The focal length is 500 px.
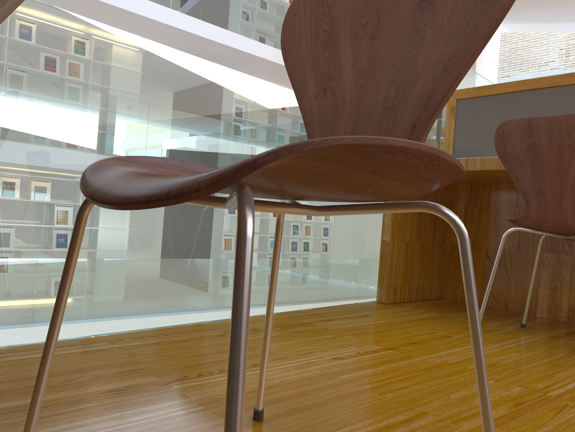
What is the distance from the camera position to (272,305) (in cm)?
77

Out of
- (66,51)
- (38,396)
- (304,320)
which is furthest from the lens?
(304,320)

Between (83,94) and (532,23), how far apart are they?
10.2 meters

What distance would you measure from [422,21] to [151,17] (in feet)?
21.6

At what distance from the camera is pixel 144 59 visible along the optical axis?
4.24 feet

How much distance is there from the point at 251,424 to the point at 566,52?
10083 millimetres

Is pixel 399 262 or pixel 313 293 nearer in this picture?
pixel 313 293

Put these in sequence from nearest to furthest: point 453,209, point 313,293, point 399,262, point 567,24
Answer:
point 313,293
point 399,262
point 453,209
point 567,24

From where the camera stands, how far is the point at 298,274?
178cm

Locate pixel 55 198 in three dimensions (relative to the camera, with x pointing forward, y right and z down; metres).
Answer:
(1.15, -0.54, -0.04)

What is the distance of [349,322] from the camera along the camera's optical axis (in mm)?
1660

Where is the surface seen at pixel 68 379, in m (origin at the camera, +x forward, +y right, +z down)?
(0.93, -0.41, 0.30)

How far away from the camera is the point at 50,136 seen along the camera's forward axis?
1.13 metres

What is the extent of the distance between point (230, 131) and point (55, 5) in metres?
5.98

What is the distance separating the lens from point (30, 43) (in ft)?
3.58

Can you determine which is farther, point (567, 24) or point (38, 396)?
point (567, 24)

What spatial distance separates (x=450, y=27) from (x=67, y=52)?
92 cm

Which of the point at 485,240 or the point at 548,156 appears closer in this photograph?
the point at 548,156

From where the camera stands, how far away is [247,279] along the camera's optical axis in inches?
12.8

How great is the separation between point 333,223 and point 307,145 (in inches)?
62.2

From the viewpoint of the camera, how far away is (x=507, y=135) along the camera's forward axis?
1.54 m

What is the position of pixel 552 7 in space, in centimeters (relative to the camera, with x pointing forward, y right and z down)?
(820, 437, -344)

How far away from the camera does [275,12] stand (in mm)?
7964
